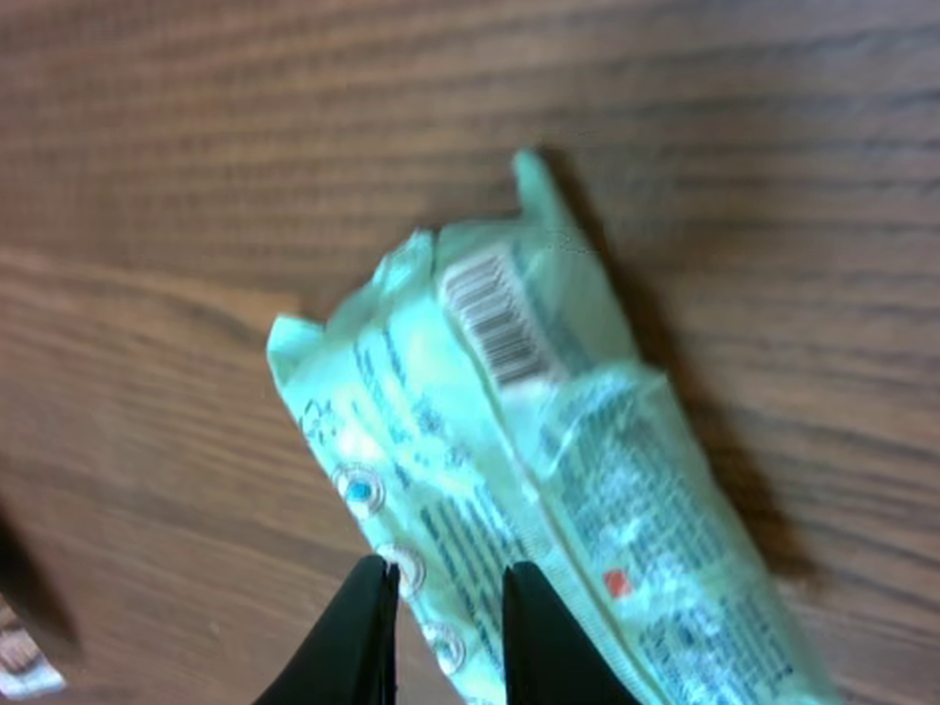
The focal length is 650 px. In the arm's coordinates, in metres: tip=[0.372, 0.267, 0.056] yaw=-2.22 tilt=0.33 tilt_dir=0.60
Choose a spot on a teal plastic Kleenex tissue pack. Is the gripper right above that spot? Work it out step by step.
Teal plastic Kleenex tissue pack: pixel (494, 425)
Spot straight below the gripper: (497, 531)
Gap right in the picture ≈ -0.002 m
Gap up in the picture ≈ 0.019 m
Picture right, in the arm's axes = (cos(yaw), sin(yaw)) = (cos(-2.22), sin(-2.22)) = (-0.605, -0.797)
Picture up, in the arm's axes = (-sin(yaw), cos(yaw)) = (0.797, -0.605)
Move = gap right × picture right + gap up × picture up = -0.002 × (-0.605, -0.797) + 0.019 × (0.797, -0.605) = (0.016, -0.010) m
New position = tip + move = (0.372, 0.267) + (0.016, -0.010) = (0.388, 0.257) m
Length of the move = √(0.016² + (-0.010)²) = 0.019 m
Lined up (within 0.02 m)? 0.019 < 0.02, so yes
